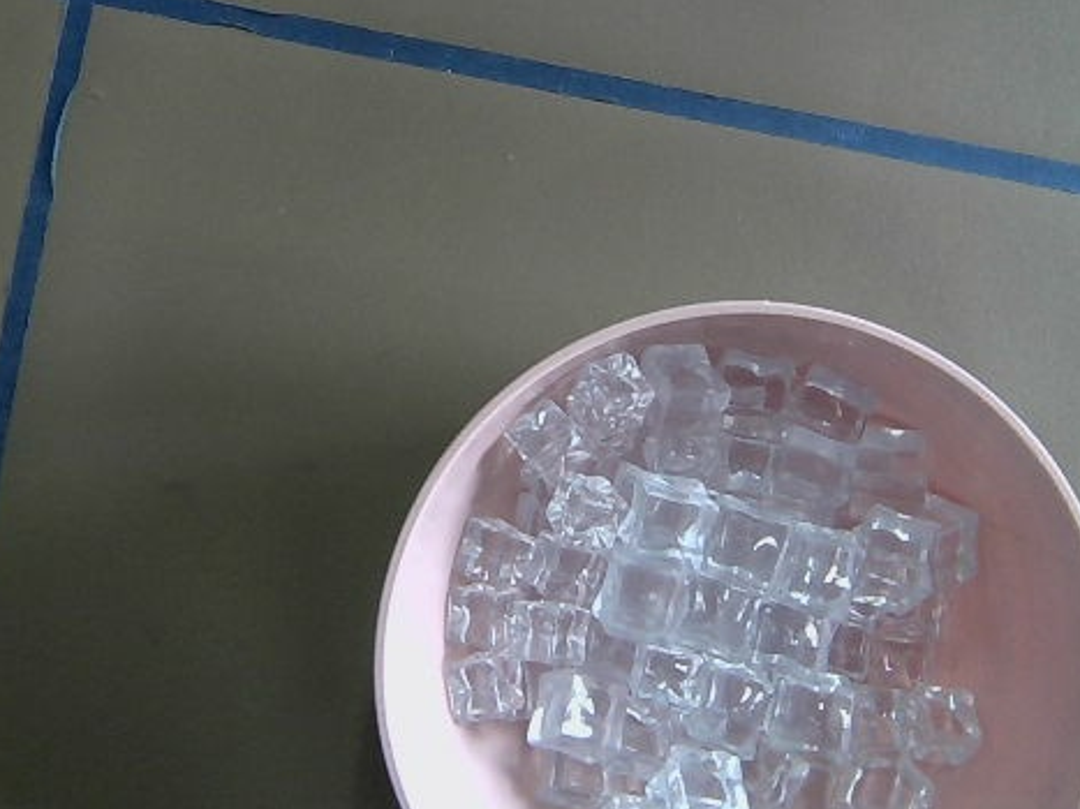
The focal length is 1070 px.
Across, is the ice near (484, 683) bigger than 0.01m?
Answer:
Yep
